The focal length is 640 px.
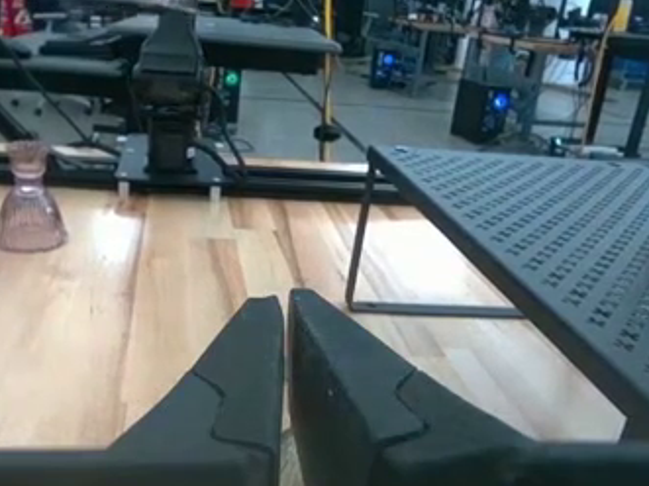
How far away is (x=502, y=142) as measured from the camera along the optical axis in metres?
3.677

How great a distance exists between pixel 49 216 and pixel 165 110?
0.206m

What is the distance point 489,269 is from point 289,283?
0.273m

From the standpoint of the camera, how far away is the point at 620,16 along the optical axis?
3.354 m

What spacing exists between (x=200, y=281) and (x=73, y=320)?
12.0cm

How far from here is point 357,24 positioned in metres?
4.188

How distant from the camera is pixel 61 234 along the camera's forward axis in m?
0.570

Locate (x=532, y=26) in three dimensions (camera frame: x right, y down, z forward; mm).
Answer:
(1081, -1149, 3484)

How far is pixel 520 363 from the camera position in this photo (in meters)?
0.488

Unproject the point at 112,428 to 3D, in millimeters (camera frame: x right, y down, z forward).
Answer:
(-120, 105, 353)

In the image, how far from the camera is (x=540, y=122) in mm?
3586

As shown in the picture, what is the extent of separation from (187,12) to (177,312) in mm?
370

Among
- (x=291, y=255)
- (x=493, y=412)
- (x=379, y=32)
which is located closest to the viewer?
(x=493, y=412)

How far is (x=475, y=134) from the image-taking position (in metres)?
3.698

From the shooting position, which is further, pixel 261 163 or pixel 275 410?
pixel 261 163

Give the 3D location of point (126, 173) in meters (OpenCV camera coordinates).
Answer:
(-0.226, -0.079, 0.699)

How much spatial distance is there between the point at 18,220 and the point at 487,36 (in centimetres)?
321.9

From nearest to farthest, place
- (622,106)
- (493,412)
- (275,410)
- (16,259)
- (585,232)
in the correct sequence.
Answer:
(275,410)
(585,232)
(493,412)
(16,259)
(622,106)

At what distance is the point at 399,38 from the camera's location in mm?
4239

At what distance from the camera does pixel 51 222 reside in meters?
0.557

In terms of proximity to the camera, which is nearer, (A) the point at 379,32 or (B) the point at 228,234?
(B) the point at 228,234

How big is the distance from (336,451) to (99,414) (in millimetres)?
321

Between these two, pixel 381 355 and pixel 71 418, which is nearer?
pixel 381 355
